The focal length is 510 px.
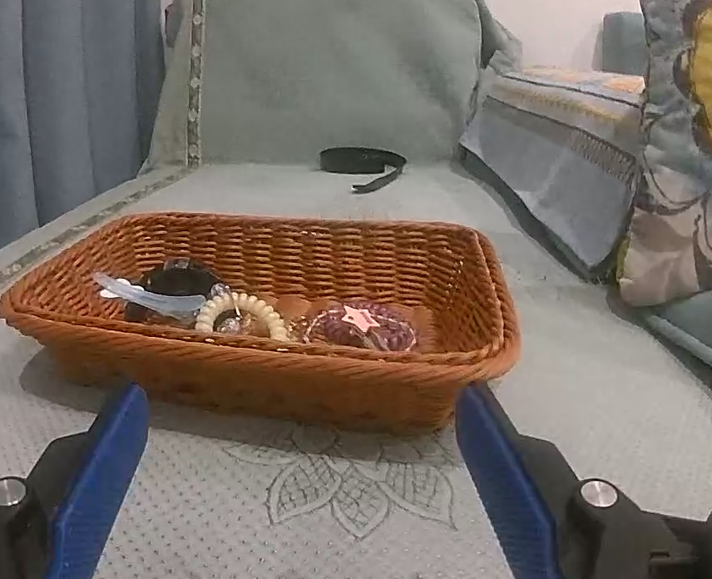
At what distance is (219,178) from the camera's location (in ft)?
3.144

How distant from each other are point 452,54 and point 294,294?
0.950 m

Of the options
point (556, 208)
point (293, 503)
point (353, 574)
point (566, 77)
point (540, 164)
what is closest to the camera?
point (353, 574)

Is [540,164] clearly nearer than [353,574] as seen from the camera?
No

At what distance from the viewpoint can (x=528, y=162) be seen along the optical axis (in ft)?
2.473

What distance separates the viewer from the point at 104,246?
14.05 inches

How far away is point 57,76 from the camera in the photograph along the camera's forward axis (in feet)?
2.479

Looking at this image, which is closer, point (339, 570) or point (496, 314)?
point (339, 570)

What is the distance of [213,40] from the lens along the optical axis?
1.106 metres

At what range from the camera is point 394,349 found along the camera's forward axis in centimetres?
30.1

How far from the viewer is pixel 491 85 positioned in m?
1.073

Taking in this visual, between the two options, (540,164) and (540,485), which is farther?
(540,164)

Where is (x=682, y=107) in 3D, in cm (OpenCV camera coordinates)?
(27.2, -14.2, 33.9)

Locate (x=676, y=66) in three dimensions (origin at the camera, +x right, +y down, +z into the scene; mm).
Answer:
(272, -177, 335)

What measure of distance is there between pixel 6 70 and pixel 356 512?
0.824m

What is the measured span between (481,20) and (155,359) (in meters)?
1.215

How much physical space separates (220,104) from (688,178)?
1.041m

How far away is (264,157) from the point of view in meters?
1.145

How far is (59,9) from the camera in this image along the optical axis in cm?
70.9

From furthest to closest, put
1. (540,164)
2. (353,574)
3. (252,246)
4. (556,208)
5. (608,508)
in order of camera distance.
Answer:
1. (540,164)
2. (556,208)
3. (252,246)
4. (353,574)
5. (608,508)

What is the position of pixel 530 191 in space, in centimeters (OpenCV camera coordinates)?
(25.8, -14.0, 71.3)

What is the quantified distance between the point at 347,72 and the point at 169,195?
549mm

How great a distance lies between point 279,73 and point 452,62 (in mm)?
412
